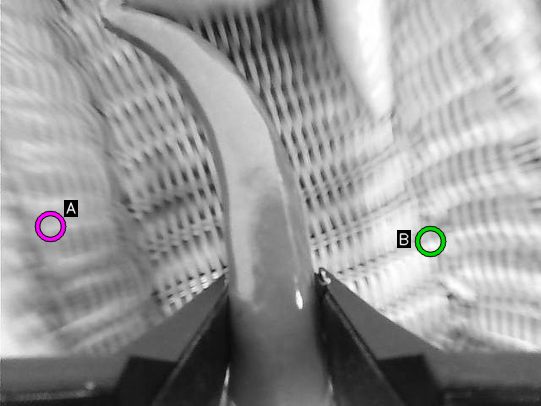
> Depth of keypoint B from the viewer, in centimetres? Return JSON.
{"value_cm": 18.6}
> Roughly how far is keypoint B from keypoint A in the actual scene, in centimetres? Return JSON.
{"value_cm": 16.4}
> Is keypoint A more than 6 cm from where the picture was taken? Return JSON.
{"value": true}
